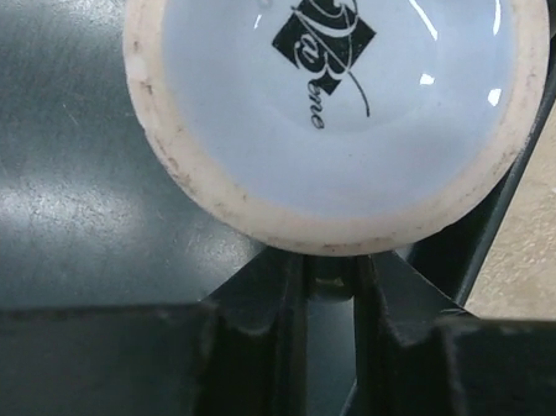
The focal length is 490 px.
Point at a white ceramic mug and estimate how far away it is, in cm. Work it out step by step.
Location: (336, 40)
Endpoints: (125, 58), (546, 58)
Size in the image = 546 - 125 = 421 px
Physical size ~ 6.8 cm
Depth = focal length * physical size / size in the image = 490 * 6.8 / 421 = 7.9 cm
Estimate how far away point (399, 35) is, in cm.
8.1
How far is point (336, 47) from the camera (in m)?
0.080
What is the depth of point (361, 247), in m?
0.081
